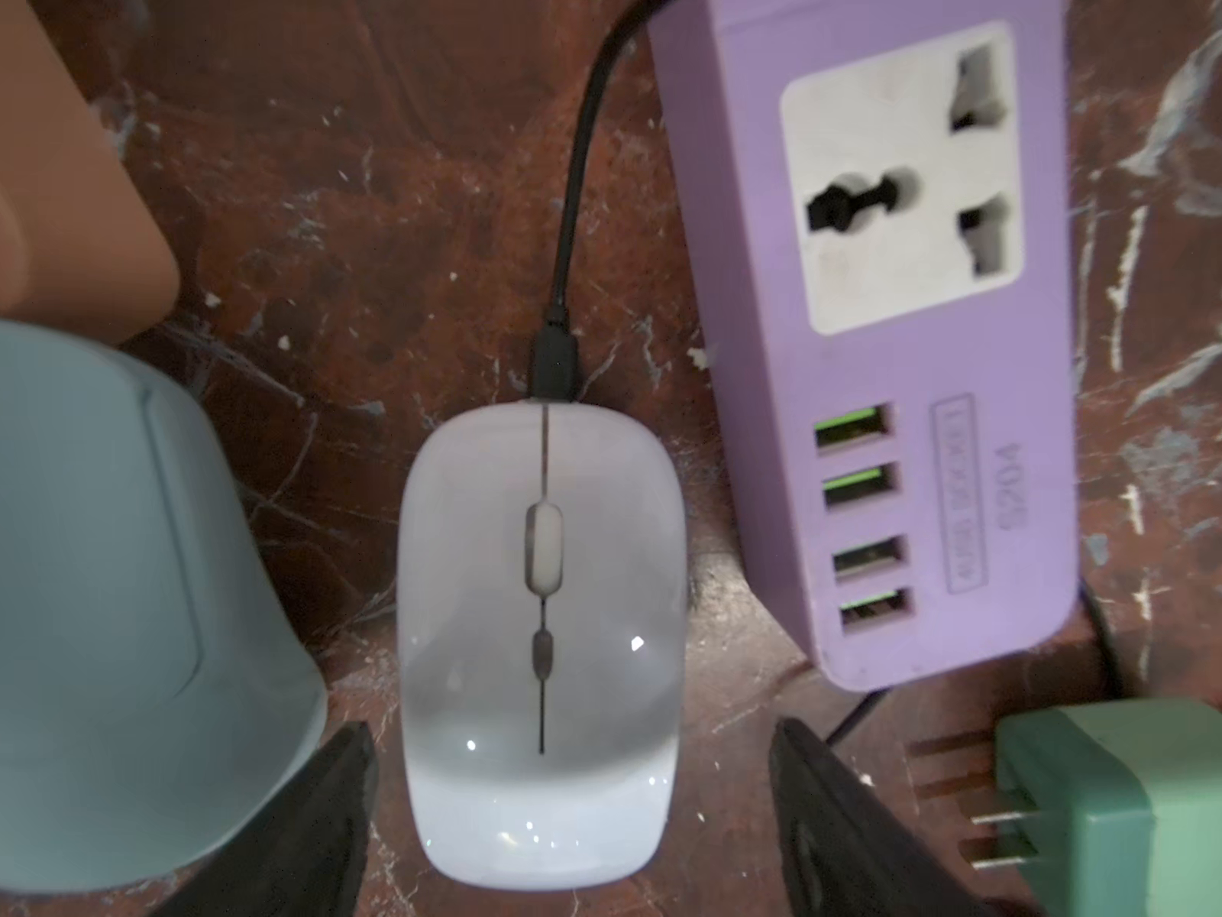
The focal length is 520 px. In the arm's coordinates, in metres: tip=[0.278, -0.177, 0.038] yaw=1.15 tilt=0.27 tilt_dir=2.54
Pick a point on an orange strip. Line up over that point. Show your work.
Orange strip: pixel (1, 157)
Spot straight below the gripper: (571, 731)
Gap right in the image ≈ -0.083 m
Gap up in the image ≈ 0.094 m
Image right, in the arm's axes = (cos(yaw), sin(yaw)) = (cos(1.15), sin(1.15)) = (0.408, 0.913)
Image up, in the arm's axes = (-sin(yaw), cos(yaw)) = (-0.913, 0.408)
Move = gap right × image right + gap up × image up = -0.083 × (0.408, 0.913) + 0.094 × (-0.913, 0.408) = (-0.120, -0.037) m
New position = tip + move = (0.278, -0.177) + (-0.120, -0.037) = (0.158, -0.214) m
Distance to move = √((-0.120)² + (-0.037)²) = 0.126 m
Lined up before moving (within 0.02 m)? 0.126 ≥ 0.02, so no
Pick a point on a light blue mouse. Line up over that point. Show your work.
Light blue mouse: pixel (40, 595)
Spot straight below the gripper: (571, 731)
Gap right in the image ≈ -0.069 m
Gap up in the image ≈ 0.039 m
Image right, in the arm's axes = (cos(yaw), sin(yaw)) = (cos(1.15), sin(1.15)) = (0.408, 0.913)
Image up, in the arm's axes = (-sin(yaw), cos(yaw)) = (-0.913, 0.408)
Move = gap right × image right + gap up × image up = -0.069 × (0.408, 0.913) + 0.039 × (-0.913, 0.408) = (-0.064, -0.047) m
New position = tip + move = (0.278, -0.177) + (-0.064, -0.047) = (0.214, -0.224) m
Distance to move = √((-0.064)² + (-0.047)²) = 0.079 m
Lined up before moving (within 0.02 m)? 0.079 ≥ 0.02, so no
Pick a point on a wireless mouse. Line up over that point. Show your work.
Wireless mouse: pixel (541, 635)
Spot straight below the gripper: (571, 731)
Gap right in the image ≈ -0.005 m
Gap up in the image ≈ 0.019 m
Image right, in the arm's axes = (cos(yaw), sin(yaw)) = (cos(1.15), sin(1.15)) = (0.408, 0.913)
Image up, in the arm's axes = (-sin(yaw), cos(yaw)) = (-0.913, 0.408)
Move = gap right × image right + gap up × image up = -0.005 × (0.408, 0.913) + 0.019 × (-0.913, 0.408) = (-0.019, 0.003) m
New position = tip + move = (0.278, -0.177) + (-0.019, 0.003) = (0.259, -0.174) m
Distance to move = √((-0.019)² + 0.003²) = 0.019 m
Lined up before moving (within 0.02 m)? 0.019 < 0.02, so yes
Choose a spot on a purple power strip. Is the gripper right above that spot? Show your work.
Purple power strip: pixel (874, 358)
Spot straight below the gripper: (571, 731)
Gap right in the image ≈ 0.048 m
Gap up in the image ≈ 0.066 m
Image right, in the arm's axes = (cos(yaw), sin(yaw)) = (cos(1.15), sin(1.15)) = (0.408, 0.913)
Image up, in the arm's axes = (-sin(yaw), cos(yaw)) = (-0.913, 0.408)
Move = gap right × image right + gap up × image up = 0.048 × (0.408, 0.913) + 0.066 × (-0.913, 0.408) = (-0.041, 0.071) m
New position = tip + move = (0.278, -0.177) + (-0.041, 0.071) = (0.237, -0.106) m
Distance to move = √((-0.041)² + 0.071²) = 0.082 m
Lined up (within 0.02 m)? 0.082 ≥ 0.02, so no
